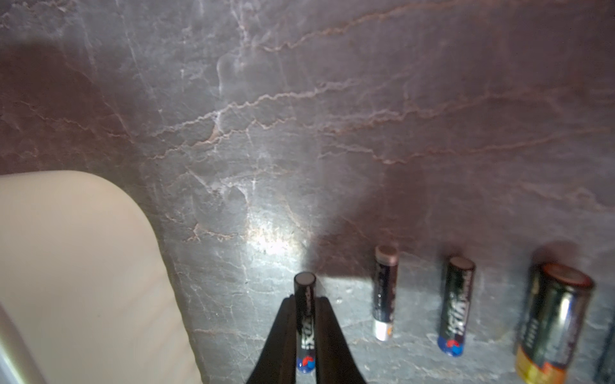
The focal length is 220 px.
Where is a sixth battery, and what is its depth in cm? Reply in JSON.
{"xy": [387, 253], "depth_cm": 9.1}
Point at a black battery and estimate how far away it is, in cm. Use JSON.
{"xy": [304, 279], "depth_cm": 9.2}
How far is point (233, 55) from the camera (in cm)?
8.9
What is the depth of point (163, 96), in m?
0.100
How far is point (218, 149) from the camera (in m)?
0.102
